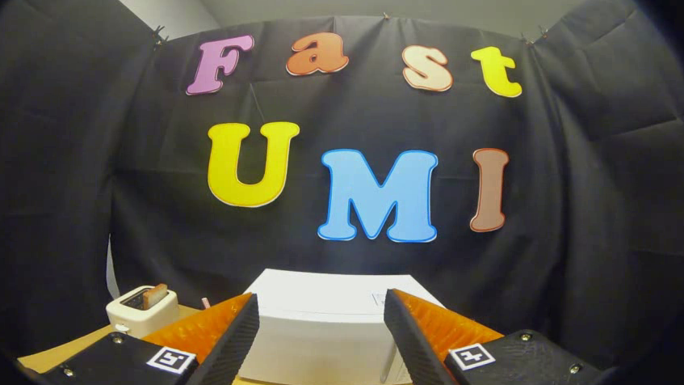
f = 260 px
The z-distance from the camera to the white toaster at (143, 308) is 42 cm.
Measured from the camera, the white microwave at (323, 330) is 40 cm away.
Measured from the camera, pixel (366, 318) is 42 cm away.
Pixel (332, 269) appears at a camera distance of 74 cm.
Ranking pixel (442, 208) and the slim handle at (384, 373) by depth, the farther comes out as pixel (442, 208).
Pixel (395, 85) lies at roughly 82 cm from the camera.
